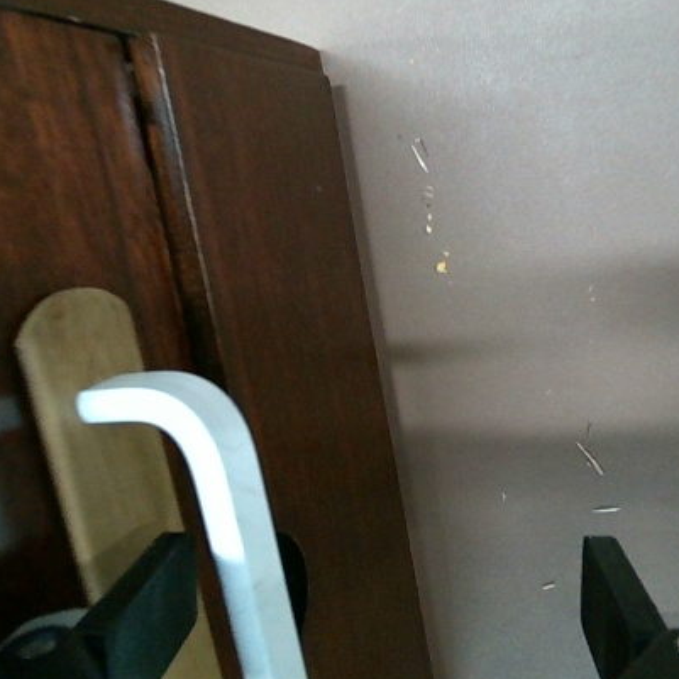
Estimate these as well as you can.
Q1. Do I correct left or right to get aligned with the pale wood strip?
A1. Left.

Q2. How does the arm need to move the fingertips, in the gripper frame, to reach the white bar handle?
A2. Left 3.1 cm, then up 2.1 cm, then back 2.8 cm.

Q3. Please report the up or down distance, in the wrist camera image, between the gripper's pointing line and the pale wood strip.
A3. Up 5.6 cm.

